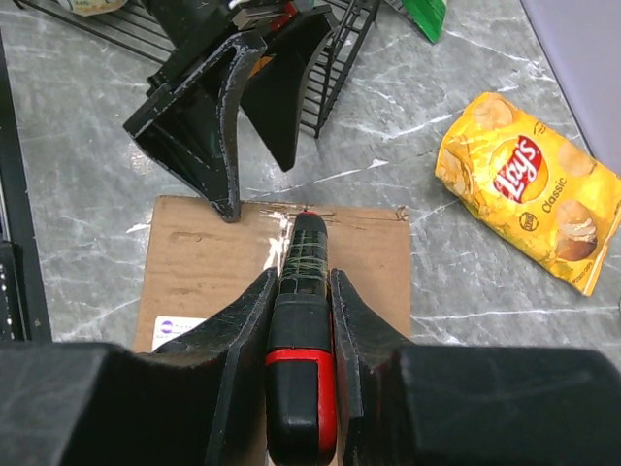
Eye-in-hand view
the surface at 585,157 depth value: 47.9 cm
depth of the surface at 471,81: 52.2 cm
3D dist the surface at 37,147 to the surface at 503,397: 56.9 cm
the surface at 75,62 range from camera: 48.4 cm
